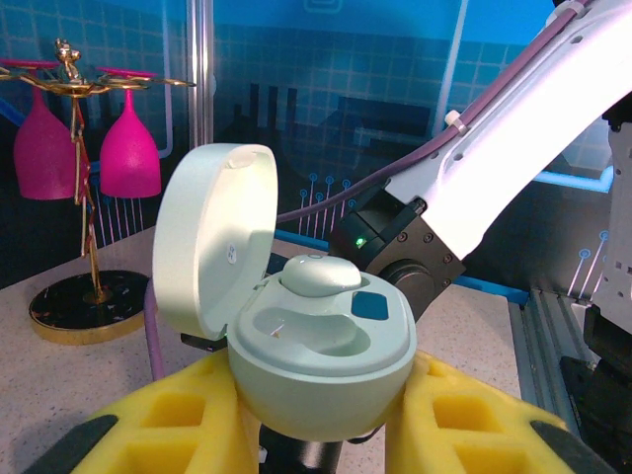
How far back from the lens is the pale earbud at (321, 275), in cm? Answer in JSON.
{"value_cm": 8.5}

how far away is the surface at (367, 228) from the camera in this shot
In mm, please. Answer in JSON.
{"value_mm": 249}

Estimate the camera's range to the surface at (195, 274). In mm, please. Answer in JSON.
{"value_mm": 61}

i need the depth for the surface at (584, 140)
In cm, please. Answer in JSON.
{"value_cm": 60.9}

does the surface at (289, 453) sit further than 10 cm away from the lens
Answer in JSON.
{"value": true}

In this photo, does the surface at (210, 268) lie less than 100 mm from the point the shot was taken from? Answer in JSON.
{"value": true}

